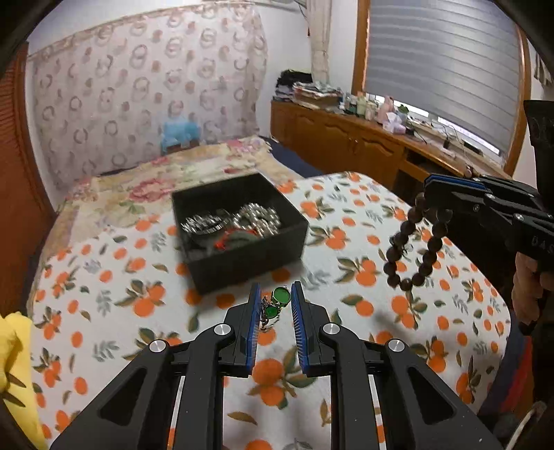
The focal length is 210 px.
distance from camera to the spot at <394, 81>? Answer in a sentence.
It's about 121.1 centimetres away.

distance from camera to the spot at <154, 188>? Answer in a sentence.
It's about 90.4 centimetres away.

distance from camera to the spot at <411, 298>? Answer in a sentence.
It's about 21.5 centimetres away.

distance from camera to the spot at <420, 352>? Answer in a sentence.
It's about 16.3 centimetres away.

